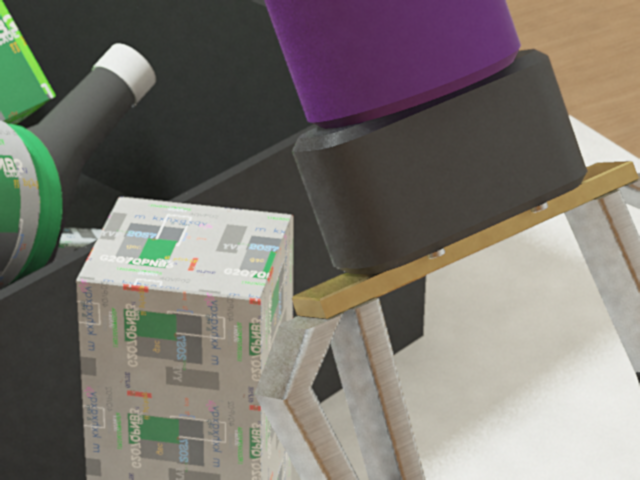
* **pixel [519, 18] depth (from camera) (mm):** 3494
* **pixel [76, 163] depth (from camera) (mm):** 1163
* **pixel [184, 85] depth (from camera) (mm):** 1305
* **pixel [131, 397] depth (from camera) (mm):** 928
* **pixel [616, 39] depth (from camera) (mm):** 3435
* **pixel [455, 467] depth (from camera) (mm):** 1154
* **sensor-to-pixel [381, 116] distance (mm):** 587
